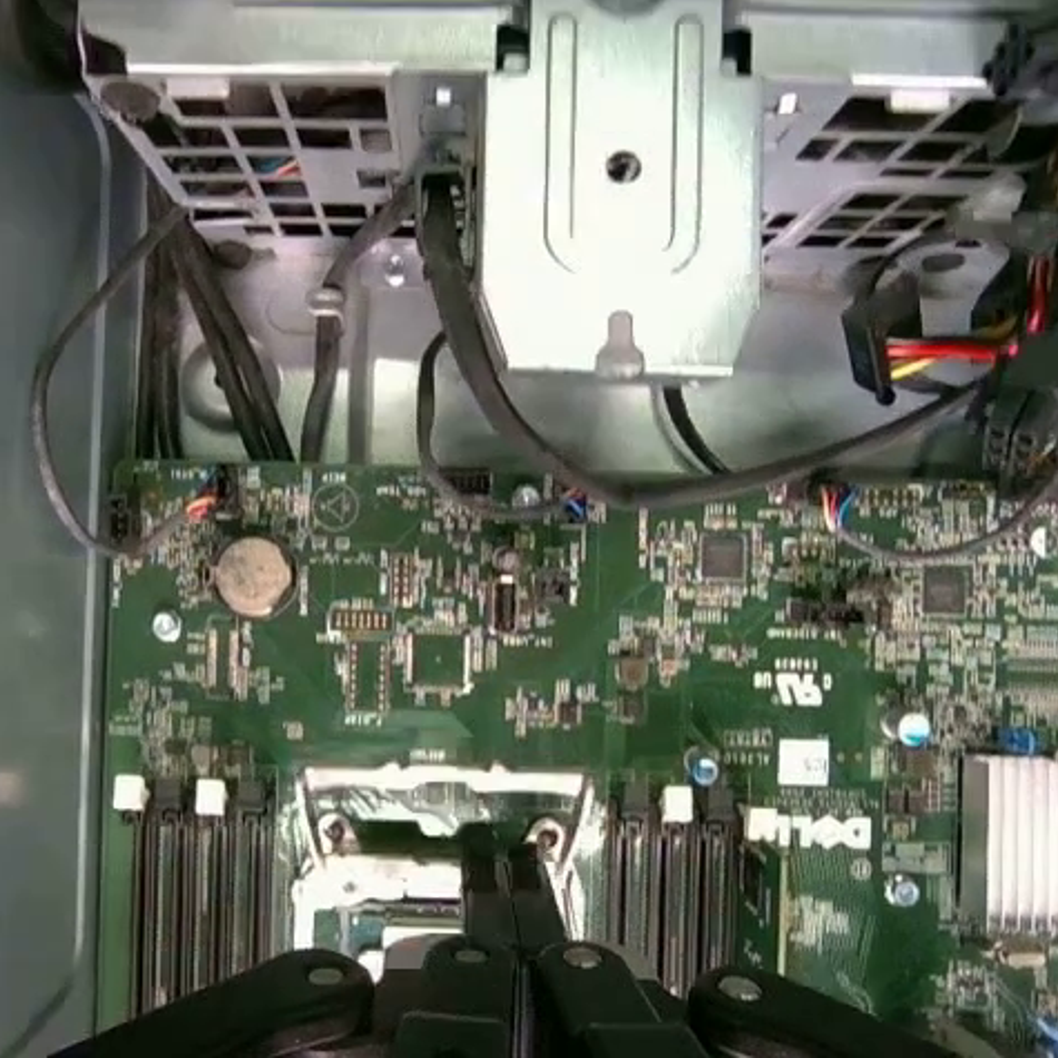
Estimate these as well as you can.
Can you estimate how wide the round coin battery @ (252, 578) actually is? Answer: ~2.1 cm
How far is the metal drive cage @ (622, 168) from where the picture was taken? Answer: ~15.8 cm
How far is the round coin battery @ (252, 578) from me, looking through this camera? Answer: ~23.1 cm
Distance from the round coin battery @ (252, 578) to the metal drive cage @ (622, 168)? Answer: ~13.3 cm
